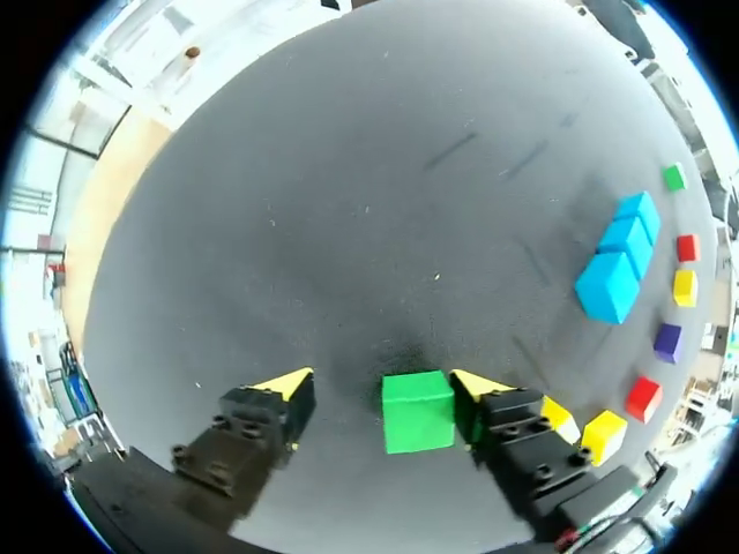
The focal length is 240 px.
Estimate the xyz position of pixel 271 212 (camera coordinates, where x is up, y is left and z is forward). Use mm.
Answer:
(38, 59, 120)

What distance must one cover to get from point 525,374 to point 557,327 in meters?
0.03

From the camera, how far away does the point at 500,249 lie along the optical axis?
11.7cm

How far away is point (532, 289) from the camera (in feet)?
0.38

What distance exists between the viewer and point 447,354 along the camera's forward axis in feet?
0.39

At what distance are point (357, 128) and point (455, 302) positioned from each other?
11.0cm

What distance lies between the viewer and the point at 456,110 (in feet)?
0.38

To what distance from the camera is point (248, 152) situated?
12.0cm

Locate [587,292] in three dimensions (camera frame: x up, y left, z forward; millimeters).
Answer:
(-6, -122, 105)

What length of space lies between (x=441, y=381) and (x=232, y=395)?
8.7 cm

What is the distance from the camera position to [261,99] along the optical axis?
120 mm

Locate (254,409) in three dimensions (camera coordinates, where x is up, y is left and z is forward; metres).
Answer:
(-0.041, 0.041, 0.063)

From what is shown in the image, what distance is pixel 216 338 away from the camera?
0.12 m

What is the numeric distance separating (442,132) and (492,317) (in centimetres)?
10.7

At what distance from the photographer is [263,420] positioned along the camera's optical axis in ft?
0.20

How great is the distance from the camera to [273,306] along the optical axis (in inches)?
4.73

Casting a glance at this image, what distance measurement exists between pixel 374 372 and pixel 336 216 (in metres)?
0.08

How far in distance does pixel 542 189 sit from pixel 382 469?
198mm
